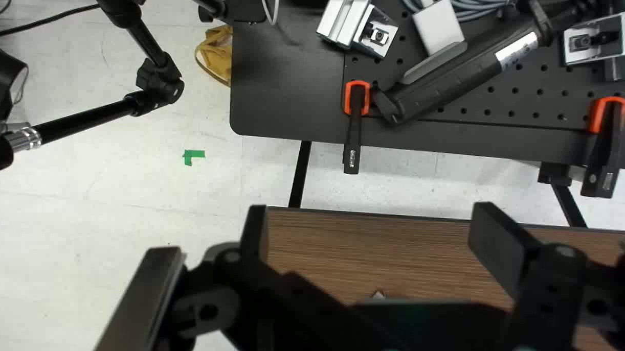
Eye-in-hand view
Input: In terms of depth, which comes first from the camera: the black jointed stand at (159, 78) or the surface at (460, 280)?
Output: It's the black jointed stand at (159, 78).
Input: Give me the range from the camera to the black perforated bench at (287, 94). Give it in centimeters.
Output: About 48.0 cm from the camera.
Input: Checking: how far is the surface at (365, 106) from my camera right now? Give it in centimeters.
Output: Maybe 45.7 cm.
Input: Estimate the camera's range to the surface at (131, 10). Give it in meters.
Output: About 0.304 m.
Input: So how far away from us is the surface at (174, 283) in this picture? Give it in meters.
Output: About 0.100 m from the camera.
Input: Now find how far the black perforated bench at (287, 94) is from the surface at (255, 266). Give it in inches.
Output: Roughly 15.5 in.
